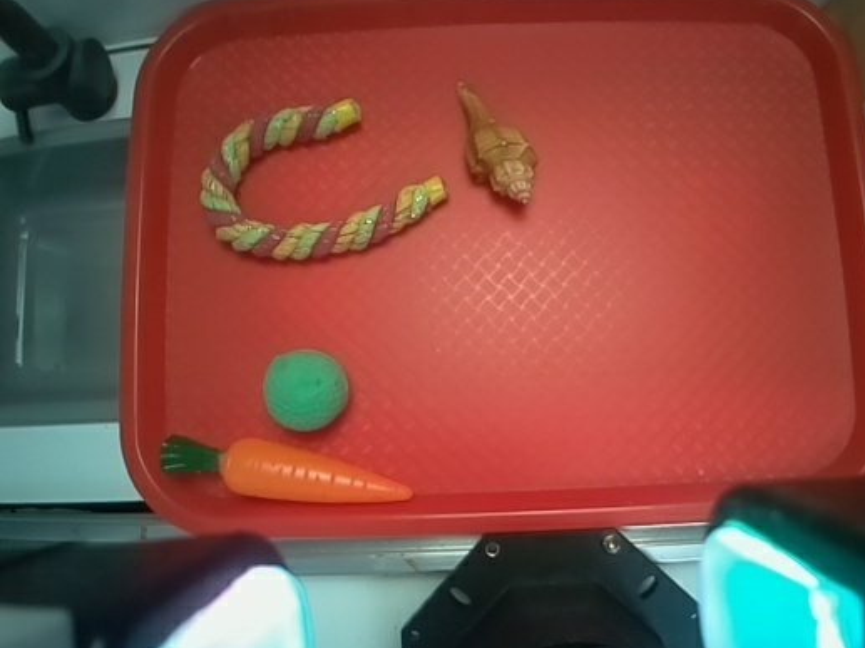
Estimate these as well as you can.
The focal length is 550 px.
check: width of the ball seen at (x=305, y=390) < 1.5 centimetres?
Nope.
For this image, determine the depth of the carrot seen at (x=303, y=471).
25.9 centimetres.
